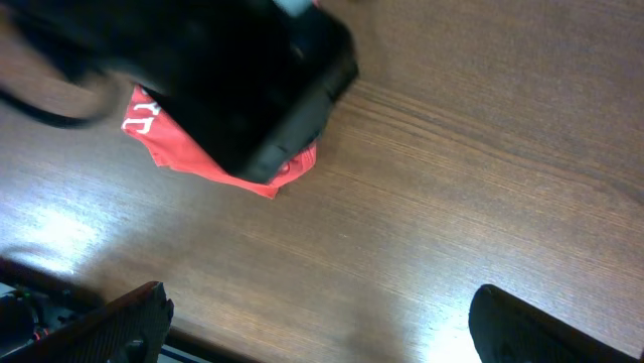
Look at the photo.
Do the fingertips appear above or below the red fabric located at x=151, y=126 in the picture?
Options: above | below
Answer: below
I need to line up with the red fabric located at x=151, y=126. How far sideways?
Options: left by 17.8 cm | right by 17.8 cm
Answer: left by 17.8 cm
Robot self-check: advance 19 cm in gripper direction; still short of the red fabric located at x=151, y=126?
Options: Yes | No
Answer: Yes
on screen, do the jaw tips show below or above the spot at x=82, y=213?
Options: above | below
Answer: below
